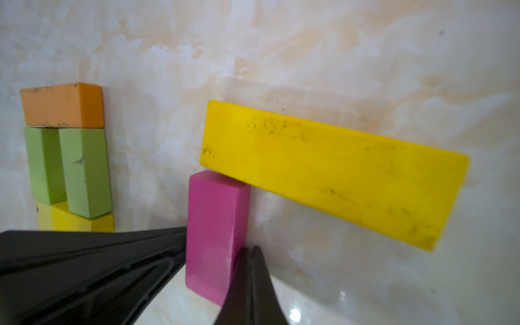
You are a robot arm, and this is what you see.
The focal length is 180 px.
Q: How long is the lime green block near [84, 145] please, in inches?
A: 2.3 in
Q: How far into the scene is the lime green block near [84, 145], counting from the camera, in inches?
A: 4.9 in
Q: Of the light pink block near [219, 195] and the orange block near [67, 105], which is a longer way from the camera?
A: The orange block
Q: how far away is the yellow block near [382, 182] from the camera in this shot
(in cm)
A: 6.1 cm
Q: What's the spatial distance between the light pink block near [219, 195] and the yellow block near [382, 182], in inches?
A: 2.5 in
